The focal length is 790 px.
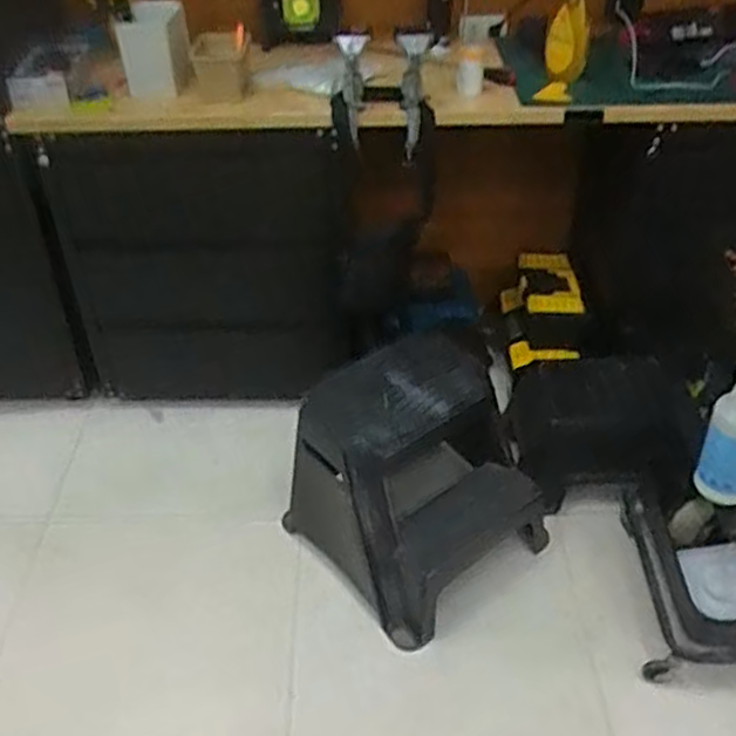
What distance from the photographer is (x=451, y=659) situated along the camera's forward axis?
65.30 inches

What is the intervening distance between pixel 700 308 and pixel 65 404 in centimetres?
172.1

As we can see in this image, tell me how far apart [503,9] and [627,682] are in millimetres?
1519

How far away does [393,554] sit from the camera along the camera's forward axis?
1.66m

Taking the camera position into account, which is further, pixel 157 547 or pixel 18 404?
pixel 18 404

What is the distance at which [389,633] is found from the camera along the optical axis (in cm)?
169.8

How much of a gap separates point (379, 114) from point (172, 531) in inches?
47.16

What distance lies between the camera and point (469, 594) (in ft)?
5.49

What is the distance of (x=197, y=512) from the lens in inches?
82.64

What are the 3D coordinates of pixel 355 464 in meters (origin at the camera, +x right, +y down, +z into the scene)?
(-0.025, 0.197, 1.617)

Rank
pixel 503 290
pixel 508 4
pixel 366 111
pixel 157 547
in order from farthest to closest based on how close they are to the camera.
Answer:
pixel 503 290 → pixel 157 547 → pixel 508 4 → pixel 366 111

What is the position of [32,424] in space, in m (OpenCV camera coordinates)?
(-0.962, 0.163, 2.271)

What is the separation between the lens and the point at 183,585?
205.2cm

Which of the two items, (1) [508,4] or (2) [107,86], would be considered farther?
(1) [508,4]

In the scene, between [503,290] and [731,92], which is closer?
[731,92]

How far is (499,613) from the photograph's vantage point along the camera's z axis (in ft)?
5.50

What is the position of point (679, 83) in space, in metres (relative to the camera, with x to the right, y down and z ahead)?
(0.672, -0.614, 1.705)

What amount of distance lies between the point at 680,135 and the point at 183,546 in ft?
5.08

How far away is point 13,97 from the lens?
1.78 m

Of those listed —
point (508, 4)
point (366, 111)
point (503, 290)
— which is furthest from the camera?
point (503, 290)

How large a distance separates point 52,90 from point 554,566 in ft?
5.04

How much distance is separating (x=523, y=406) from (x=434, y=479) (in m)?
0.41

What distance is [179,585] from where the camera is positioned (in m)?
2.05
